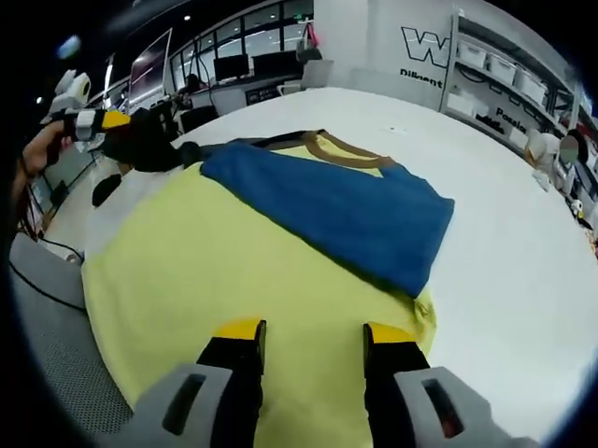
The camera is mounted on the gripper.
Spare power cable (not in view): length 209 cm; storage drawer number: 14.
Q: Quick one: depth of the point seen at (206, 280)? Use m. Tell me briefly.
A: It's 0.141 m away.
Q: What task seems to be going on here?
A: A garment seems to be being folded on a table.
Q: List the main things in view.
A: Shirt, white table, gripper fingers, shelves, monitors, windows
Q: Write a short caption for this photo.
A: Robot gripper over a shirt on a white table
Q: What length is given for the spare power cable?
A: 209 cm
